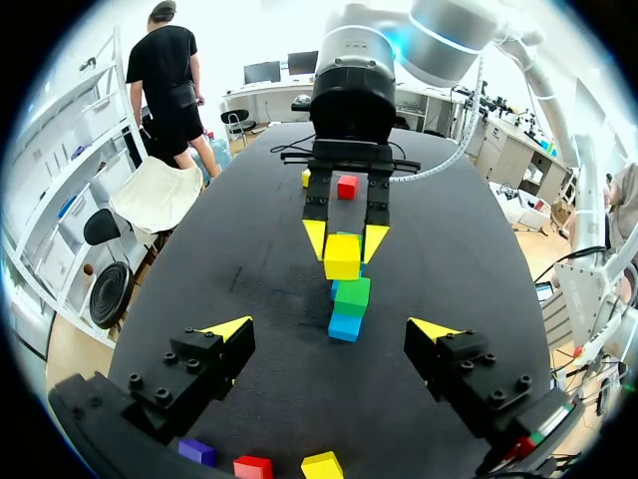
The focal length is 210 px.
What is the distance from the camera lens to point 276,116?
110.95 inches

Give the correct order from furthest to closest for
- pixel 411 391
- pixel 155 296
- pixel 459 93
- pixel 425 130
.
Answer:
pixel 425 130, pixel 459 93, pixel 155 296, pixel 411 391

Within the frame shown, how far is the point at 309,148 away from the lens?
514 mm

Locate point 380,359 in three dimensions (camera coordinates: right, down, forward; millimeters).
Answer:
(56, 126, 199)

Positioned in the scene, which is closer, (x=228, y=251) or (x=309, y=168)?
(x=309, y=168)

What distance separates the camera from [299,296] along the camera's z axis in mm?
252

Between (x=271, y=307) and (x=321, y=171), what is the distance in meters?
0.167

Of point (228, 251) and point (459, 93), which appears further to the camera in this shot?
point (459, 93)

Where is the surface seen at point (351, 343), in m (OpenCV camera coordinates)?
(0.025, 0.110, 0.213)

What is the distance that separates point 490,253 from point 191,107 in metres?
1.573

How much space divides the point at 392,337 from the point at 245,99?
3587mm

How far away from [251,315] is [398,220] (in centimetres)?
26.6

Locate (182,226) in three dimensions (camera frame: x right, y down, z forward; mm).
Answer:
(-283, -35, 336)

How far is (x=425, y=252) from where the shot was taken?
292mm

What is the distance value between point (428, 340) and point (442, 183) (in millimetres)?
442

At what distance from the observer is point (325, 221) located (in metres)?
0.189

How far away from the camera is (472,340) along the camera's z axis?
63 millimetres

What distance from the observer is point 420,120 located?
2.292 metres

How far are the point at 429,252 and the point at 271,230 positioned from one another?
24.7 centimetres

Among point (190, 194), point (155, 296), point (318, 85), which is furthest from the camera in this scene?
point (190, 194)

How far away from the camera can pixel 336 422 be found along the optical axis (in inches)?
6.12

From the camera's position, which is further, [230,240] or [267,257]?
[230,240]

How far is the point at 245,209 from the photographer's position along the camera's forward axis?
35.9 centimetres
